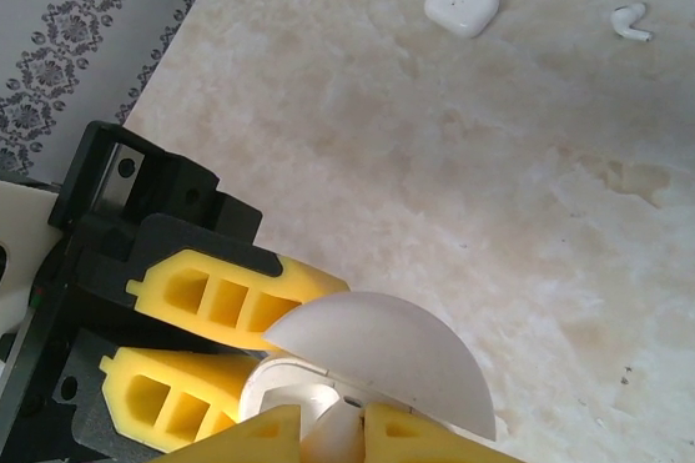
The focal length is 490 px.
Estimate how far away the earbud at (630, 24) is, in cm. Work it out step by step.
Real size ≈ 2.6 cm
Endpoints: (626, 6), (634, 39)
Apparent size = √((634 - 626)² + (39 - 6)²) = 34 px
Distance = focal length · real size / apparent size = 490 · 2.6 / 34 = 37.5 cm
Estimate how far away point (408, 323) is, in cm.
9.8
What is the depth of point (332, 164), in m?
0.457
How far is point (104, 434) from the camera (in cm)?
12.4
